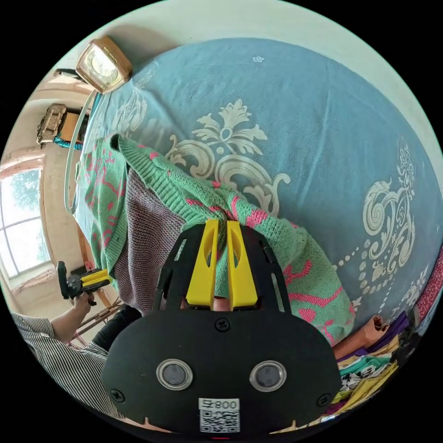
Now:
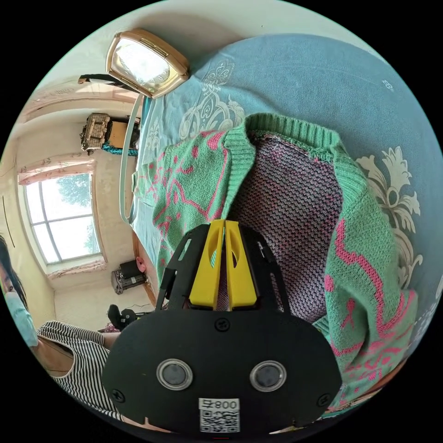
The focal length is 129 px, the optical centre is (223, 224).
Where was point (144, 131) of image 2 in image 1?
[90, 123]
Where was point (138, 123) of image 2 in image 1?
[88, 115]
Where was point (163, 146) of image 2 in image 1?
[99, 137]
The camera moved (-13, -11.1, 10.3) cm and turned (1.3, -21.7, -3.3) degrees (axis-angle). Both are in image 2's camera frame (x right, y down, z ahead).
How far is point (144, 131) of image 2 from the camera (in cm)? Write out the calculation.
In image 1: (90, 123)
Lens distortion: too large to triangulate
Estimated depth ≈ 53.0 cm
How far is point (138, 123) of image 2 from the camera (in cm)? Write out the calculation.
In image 1: (88, 115)
Lens distortion: too large to triangulate
Estimated depth ≈ 129.9 cm
